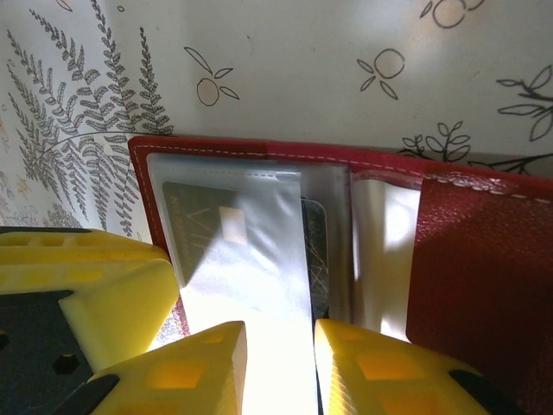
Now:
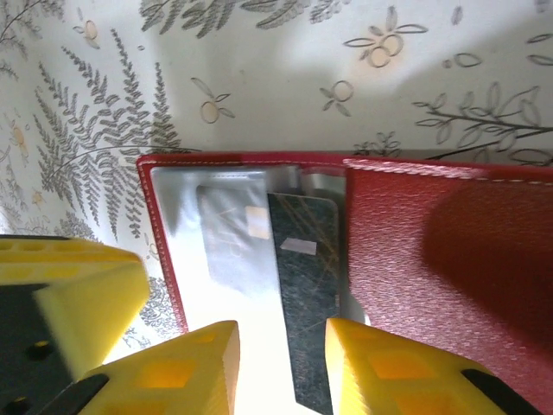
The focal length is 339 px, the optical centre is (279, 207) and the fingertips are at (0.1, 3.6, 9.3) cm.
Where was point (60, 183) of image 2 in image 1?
[43, 172]
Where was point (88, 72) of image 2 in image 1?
[62, 41]
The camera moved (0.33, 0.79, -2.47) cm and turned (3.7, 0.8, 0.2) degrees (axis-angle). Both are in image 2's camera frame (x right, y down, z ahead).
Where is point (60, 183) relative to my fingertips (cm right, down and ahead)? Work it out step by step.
Match in image 1: (43, 172)
Lens distortion: small
Corrected for the turn = (43, 172) rotated by (-3.7, -0.8, -0.2) degrees = (37, 195)
Disparity in x = 37 - 60 = -23 px
Pixels from centre = 37 - 279 = -242 px
Depth = (focal length · move right - pixels from centre · move ahead) / disparity = (339 · 0.33 - (-242) · (-2.47)) / (-23) = (111.87 - 597.74) / (-23) = -485.87 / (-23) = 21.1 cm
Right of the camera ≈ -13.8 cm
Down from the camera ≈ -1.5 cm
Offset = (right, down, depth) - fingertips = (-13.8, -1.5, 21.1) - (0.1, 3.6, 9.3) = (-13.9, -5.1, 11.8) cm
Would the fingertips close on that exact spot? no
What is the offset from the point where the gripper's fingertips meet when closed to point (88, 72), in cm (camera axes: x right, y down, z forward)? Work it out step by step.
Match in image 1: (62, 41)
Lens distortion: small
Corrected for the turn = (62, 41) rotated by (-3.7, -0.8, -0.2) degrees = (61, 67)
Disparity in x = 61 - 88 = -27 px
Pixels from centre = 61 - 279 = -218 px
Depth = (focal length · move right - pixels from centre · move ahead) / disparity = (339 · 0.33 - (-218) · (-2.47)) / (-27) = (111.87 - 538.46) / (-27) = -426.59 / (-27) = 15.8 cm
Right of the camera = (x - centre x) · depth / focal length = (88 - 279) · 15.8 / 339 = -8.9 cm
Down from the camera = (y - centre y) · depth / focal length = (72 - 207) · 15.8 / 339 = -6.3 cm
Offset = (right, down, depth) - fingertips = (-8.9, -6.3, 15.8) - (0.1, 3.6, 9.3) = (-9.0, -9.9, 6.5) cm
Would the fingertips close on that exact spot? no
